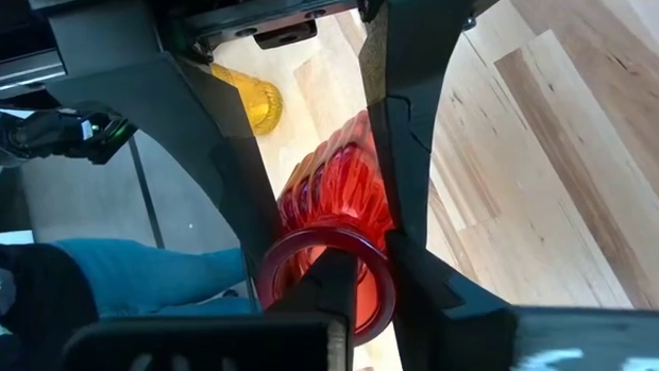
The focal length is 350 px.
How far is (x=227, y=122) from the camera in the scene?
10.0cm

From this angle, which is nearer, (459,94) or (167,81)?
(167,81)

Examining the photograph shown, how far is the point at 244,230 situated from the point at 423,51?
0.229 feet

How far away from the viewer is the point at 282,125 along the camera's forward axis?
1.311ft

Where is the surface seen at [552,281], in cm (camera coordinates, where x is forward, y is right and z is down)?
(25.3, 16.8, 7.2)

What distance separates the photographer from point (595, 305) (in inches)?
9.39

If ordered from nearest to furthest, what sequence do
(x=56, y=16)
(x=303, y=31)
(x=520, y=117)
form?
(x=56, y=16), (x=303, y=31), (x=520, y=117)

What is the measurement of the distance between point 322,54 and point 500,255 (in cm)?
26.4

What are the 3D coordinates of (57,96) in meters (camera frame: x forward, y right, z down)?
(0.083, -0.064, -0.021)

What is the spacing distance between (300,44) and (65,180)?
3.053 meters

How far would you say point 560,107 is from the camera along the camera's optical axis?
25.1cm

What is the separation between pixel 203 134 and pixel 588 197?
26.7 cm

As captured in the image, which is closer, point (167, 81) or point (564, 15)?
point (167, 81)

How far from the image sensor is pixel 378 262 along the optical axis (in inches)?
3.52

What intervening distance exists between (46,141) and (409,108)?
1.988 ft

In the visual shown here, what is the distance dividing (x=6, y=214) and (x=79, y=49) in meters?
3.756

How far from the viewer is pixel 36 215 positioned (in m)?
2.959

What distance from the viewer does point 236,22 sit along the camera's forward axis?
9.3 cm

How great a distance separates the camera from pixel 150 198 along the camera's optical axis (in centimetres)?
205.1

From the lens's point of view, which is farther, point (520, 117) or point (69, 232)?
point (69, 232)

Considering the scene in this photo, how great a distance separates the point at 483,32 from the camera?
282 millimetres

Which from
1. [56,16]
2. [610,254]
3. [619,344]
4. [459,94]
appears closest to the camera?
[619,344]

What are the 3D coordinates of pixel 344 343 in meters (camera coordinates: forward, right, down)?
(0.037, 0.002, 0.017)
